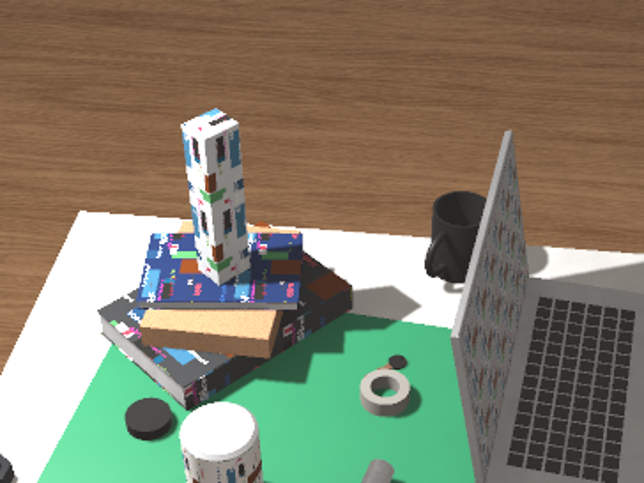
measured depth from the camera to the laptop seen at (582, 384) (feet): 4.3
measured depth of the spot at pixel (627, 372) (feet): 4.3
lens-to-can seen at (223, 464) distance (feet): 3.7
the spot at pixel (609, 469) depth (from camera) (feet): 4.0
